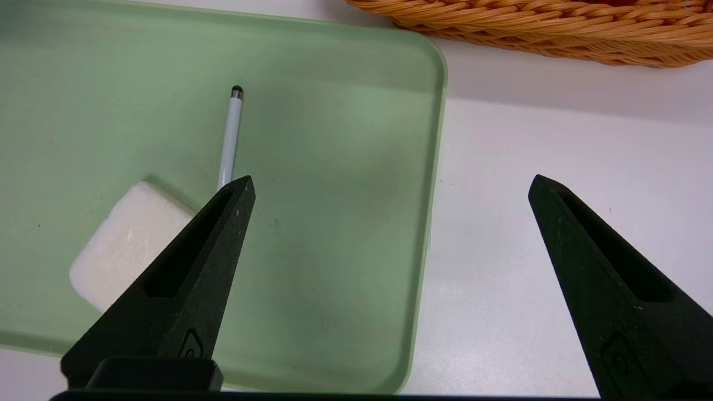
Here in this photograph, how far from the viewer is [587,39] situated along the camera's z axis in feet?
0.780

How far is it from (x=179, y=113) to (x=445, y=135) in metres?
0.207

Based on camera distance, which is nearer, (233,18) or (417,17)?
(417,17)

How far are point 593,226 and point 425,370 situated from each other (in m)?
0.190

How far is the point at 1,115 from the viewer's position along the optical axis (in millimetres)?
285

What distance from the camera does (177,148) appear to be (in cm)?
27.6

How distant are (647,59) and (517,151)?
0.349 ft

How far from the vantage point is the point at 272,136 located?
276mm

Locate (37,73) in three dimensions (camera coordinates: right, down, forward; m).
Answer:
(-0.260, -0.106, 0.291)

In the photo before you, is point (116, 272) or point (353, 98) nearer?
point (116, 272)

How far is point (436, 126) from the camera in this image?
0.887 feet

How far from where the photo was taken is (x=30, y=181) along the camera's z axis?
0.901ft

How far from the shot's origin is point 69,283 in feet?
0.866

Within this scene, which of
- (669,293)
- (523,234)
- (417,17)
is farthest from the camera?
(523,234)

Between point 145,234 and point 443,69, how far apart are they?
241mm

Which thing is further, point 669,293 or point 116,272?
point 116,272

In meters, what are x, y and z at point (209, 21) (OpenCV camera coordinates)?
(-0.121, -0.147, 0.290)

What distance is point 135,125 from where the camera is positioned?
0.280m

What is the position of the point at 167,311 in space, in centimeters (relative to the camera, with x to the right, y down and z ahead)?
(-3.9, 2.2, 7.4)

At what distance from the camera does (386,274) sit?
0.856ft

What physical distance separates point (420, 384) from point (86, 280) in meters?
0.233

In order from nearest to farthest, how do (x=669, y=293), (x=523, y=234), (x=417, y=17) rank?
(x=669, y=293), (x=417, y=17), (x=523, y=234)
